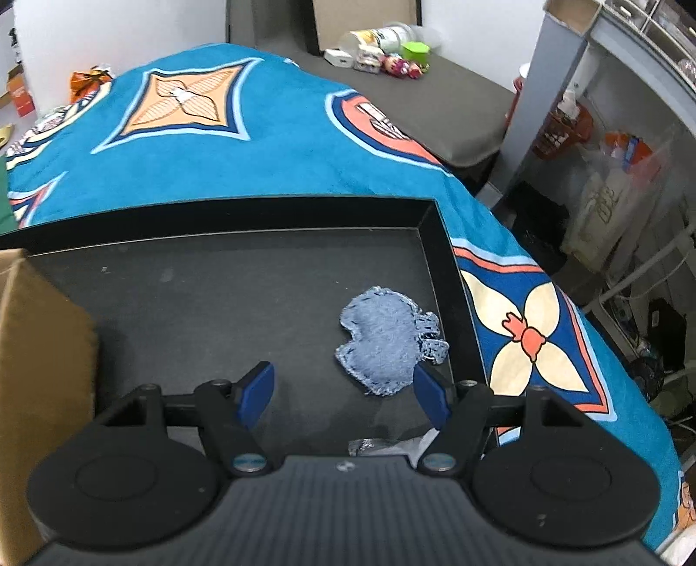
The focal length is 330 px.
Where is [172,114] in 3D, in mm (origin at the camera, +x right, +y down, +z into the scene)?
(-193, -196, 287)

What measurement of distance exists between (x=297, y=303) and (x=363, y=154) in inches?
6.38

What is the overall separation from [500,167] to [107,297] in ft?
1.798

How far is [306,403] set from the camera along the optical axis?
0.580 feet

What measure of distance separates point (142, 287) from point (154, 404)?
145mm

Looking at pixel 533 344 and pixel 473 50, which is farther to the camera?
pixel 473 50

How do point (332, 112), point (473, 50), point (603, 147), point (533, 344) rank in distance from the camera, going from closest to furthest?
1. point (533, 344)
2. point (332, 112)
3. point (603, 147)
4. point (473, 50)

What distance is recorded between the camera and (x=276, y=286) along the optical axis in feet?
0.678

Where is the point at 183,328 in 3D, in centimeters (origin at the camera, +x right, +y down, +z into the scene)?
(-10.0, 2.4, 18.4)

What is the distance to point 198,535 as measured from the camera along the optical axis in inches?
1.45

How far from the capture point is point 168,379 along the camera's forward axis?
16.8 cm

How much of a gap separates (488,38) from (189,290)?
77.4 cm

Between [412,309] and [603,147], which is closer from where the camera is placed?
[412,309]

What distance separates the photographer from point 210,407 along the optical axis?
8.2cm

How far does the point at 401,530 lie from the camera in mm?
41

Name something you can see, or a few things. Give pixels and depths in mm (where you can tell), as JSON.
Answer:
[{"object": "orange bag", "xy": [88, 82]}, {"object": "teal blanket", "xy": [277, 143], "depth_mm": 279}, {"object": "tipped jar", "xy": [383, 37], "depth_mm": 468}, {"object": "green cup", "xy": [416, 49], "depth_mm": 473}, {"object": "grey mat", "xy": [438, 109], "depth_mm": 426}]

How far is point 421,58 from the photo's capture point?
0.484m

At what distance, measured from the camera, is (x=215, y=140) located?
0.273m
